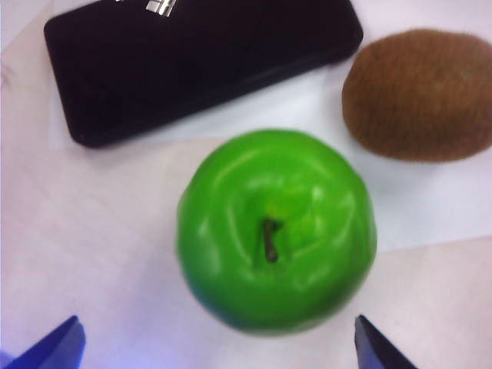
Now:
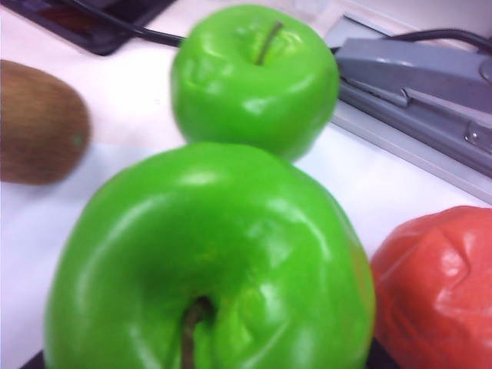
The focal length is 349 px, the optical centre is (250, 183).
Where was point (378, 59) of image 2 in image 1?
out of view
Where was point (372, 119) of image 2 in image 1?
out of view
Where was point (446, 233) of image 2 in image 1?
out of view
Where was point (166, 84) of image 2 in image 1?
out of view
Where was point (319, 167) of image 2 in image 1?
out of view
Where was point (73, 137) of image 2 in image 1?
out of view
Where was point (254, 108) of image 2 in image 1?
out of view
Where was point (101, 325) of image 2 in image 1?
moved
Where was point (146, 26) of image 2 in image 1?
out of view
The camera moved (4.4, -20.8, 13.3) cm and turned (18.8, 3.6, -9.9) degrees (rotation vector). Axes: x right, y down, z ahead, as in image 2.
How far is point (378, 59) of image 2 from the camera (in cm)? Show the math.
In image 1: out of view, so can't triangulate
Depth by eye ≈ 19.1 cm
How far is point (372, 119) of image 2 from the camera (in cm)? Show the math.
In image 1: out of view, so can't triangulate
Depth by eye ≈ 21.5 cm
